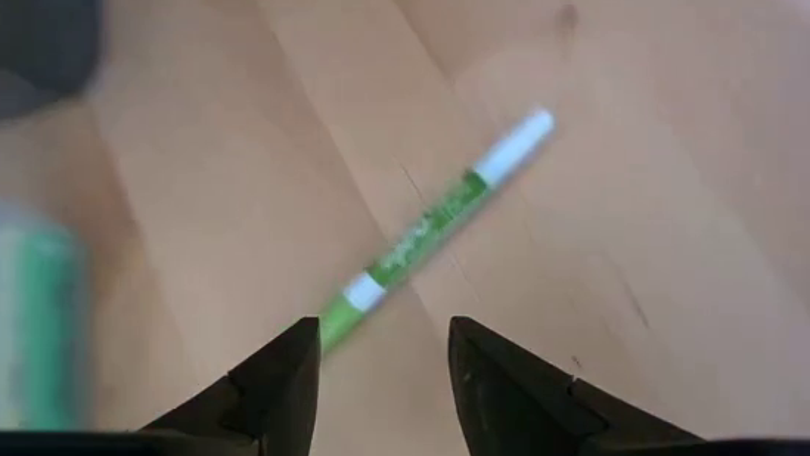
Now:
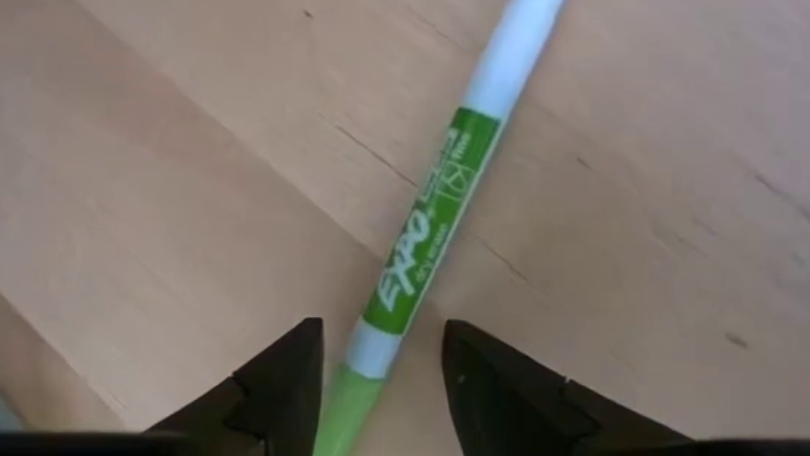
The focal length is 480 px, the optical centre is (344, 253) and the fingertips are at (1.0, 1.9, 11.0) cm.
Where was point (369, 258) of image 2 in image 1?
[380, 238]
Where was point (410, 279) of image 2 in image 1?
[405, 257]
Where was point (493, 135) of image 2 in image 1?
[482, 191]
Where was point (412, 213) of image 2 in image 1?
[419, 218]
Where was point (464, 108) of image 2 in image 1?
[472, 170]
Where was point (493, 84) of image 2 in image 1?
[495, 165]
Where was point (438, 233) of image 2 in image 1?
[431, 235]
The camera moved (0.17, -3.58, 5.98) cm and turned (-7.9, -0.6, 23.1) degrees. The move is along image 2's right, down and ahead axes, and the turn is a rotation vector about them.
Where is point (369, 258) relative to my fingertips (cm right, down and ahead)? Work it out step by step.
In image 1: (380, 238)
Lens distortion: small
With the camera's turn undone = (380, 238) rotated by (7.9, 0.6, -23.1) degrees = (363, 159)
Shift in y = 159 − 258 = -99 px
Pixels from centre = 159 − 253 = -94 px
Depth = (focal length × move down − pixels from centre × move ahead) / shift = (480 × (-3.58) − (-94) × 5.98) / (-99) = (-1718.4 − (-562.12)) / (-99) = -1156.28 / (-99) = 11.7 cm
Right of the camera = (x − centre x) × depth / focal length = (369 − 344) × 11.7 / 480 = 0.6 cm
Down from the camera = (y − centre y) × depth / focal length = (258 − 253) × 11.7 / 480 = 0.1 cm
From the fingertips = (right, down, depth) − fingertips = (0.6, 0.1, 11.7) − (1.0, 1.9, 11.0) = (-0.4, -1.8, 0.7) cm
Between the fingers? maybe
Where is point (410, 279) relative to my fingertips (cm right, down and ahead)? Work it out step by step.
In image 1: (405, 257)
Lens distortion: small
With the camera's turn undone = (405, 257) rotated by (7.9, 0.6, -23.1) degrees = (394, 167)
Shift in y = 167 − 279 = -112 px
Pixels from centre = 167 − 253 = -86 px
Depth = (focal length × move down − pixels from centre × move ahead) / shift = (480 × (-3.58) − (-86) × 5.98) / (-112) = (-1718.4 − (-514.28)) / (-112) = -1204.12 / (-112) = 10.8 cm
Right of the camera = (x − centre x) × depth / focal length = (410 − 344) × 10.8 / 480 = 1.5 cm
Down from the camera = (y − centre y) × depth / focal length = (279 − 253) × 10.8 / 480 = 0.6 cm
From the fingertips = (right, down, depth) − fingertips = (1.5, 0.6, 10.8) − (1.0, 1.9, 11.0) = (0.5, -1.3, -0.2) cm
Between the fingers? maybe
